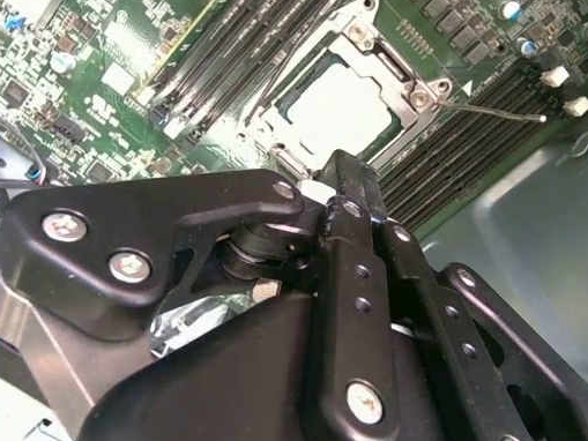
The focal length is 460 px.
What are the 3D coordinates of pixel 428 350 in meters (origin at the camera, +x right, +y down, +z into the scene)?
(0.025, 0.024, 0.086)

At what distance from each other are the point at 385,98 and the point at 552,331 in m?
0.13

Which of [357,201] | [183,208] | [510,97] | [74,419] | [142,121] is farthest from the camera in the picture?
[142,121]

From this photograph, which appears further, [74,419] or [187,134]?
[187,134]

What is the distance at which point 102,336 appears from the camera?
0.225 feet

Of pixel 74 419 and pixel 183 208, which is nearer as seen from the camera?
pixel 74 419

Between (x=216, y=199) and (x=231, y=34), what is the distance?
154 mm

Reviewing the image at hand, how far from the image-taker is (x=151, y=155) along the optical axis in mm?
261

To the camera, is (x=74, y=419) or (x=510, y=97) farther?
(x=510, y=97)

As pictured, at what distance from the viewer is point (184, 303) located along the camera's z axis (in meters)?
0.10

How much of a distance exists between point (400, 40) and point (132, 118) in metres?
0.15

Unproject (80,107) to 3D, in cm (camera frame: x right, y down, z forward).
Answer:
(-11.6, -6.1, 25.1)

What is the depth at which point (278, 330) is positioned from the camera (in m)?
0.08

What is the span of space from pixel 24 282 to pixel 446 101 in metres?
0.21

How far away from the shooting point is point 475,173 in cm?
25.1

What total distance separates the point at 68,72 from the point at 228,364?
0.23m

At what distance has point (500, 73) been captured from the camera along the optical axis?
225 millimetres

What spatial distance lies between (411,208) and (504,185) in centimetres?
5.3

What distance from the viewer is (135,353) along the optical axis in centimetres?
7.0

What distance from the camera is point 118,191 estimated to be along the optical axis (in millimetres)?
84

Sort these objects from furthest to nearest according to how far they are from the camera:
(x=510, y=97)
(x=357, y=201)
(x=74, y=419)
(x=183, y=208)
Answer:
(x=510, y=97)
(x=357, y=201)
(x=183, y=208)
(x=74, y=419)

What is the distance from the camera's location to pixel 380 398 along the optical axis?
0.211 ft

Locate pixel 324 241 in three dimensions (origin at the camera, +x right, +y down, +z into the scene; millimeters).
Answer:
(7, 5, 108)
